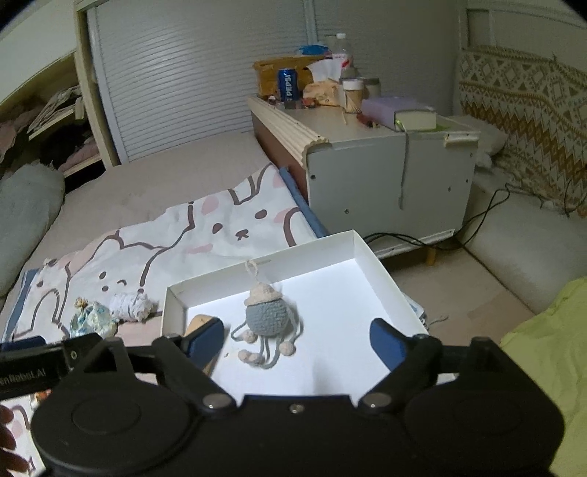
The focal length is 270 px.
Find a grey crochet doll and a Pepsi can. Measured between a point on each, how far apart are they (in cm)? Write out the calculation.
Grey crochet doll: pixel (268, 313), depth: about 29.1 cm
Pepsi can: pixel (286, 76), depth: about 68.9 cm
Difference in the image plane: about 59.2 cm
Depth difference = 68.9 - 29.1 = 39.8 cm
Distance = sqrt(difference in the image plane^2 + depth difference^2) = sqrt(59.2^2 + 39.8^2) = 71.3 cm
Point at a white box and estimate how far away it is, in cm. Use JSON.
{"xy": [331, 279], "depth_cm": 36.8}
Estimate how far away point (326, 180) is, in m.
0.431
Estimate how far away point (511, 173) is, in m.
0.931
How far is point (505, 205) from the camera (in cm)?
66.0
